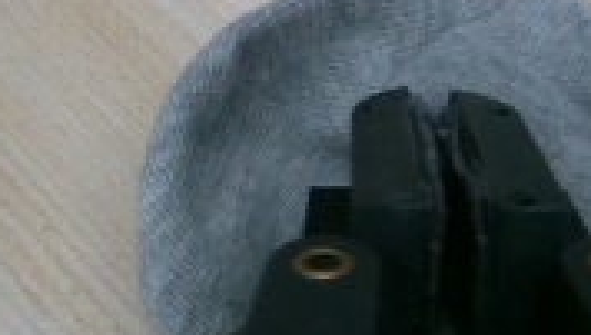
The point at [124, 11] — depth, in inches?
5.1 inches
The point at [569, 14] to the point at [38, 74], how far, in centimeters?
8.8 centimeters
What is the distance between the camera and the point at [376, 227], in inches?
2.9 inches
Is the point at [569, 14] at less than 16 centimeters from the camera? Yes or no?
Yes
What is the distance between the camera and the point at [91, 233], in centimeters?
11.9 centimeters
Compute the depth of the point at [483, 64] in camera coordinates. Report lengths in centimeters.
9.4 centimeters
